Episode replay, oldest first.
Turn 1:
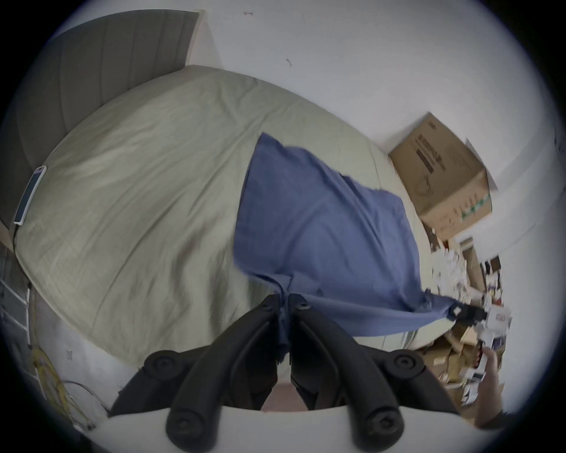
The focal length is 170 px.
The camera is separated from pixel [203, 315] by 17.9 centimeters.
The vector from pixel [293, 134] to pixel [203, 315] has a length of 51.7 centimeters.
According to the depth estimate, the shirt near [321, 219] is 33.7 centimeters from the camera.
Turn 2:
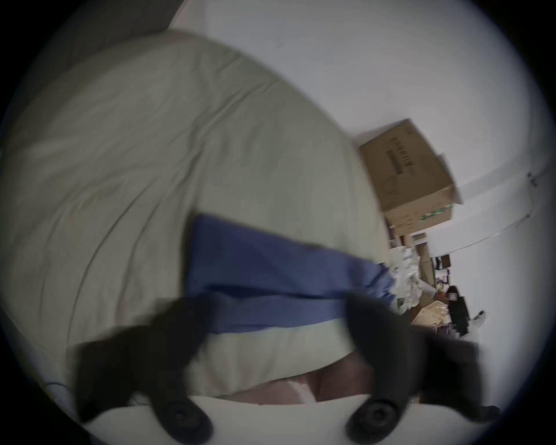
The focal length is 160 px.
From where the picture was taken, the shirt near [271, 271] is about 22.4 centimeters away.
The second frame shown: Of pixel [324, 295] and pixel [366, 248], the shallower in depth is pixel [324, 295].
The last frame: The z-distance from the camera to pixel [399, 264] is 69.4 centimeters.
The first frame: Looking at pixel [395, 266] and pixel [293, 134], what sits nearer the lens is pixel [395, 266].
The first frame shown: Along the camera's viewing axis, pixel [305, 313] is 7.6 centimeters out.
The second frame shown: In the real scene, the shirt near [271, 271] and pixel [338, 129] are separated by 90.3 centimeters, point to point.
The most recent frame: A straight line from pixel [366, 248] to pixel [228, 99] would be 59.1 centimeters long.
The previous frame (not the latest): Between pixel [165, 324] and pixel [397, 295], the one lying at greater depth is pixel [397, 295].
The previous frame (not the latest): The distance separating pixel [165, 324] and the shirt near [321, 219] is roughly 32.2 centimeters.
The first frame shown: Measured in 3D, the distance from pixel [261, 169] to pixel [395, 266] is 42.4 centimeters.
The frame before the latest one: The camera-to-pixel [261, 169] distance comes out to 33.7 centimeters.
